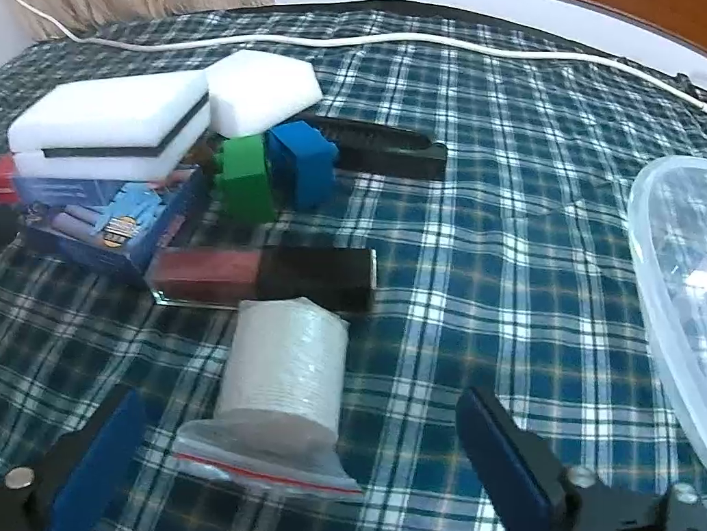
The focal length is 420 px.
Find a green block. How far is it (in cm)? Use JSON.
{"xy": [244, 170], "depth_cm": 17.9}
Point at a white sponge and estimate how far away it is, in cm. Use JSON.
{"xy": [256, 90], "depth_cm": 21.8}
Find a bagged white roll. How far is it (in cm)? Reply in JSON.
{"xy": [271, 434], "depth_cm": 11.0}
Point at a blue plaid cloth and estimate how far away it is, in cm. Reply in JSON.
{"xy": [506, 273], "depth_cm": 16.9}
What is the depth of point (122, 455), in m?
0.089
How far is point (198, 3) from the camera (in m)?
0.448
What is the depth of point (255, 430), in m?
0.110
